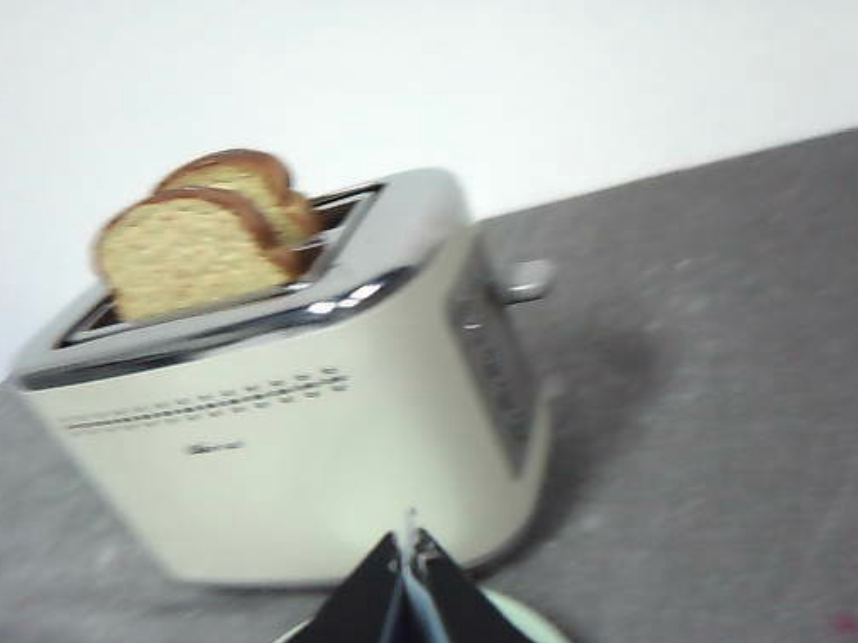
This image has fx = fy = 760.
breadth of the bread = 5cm
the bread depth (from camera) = 36cm
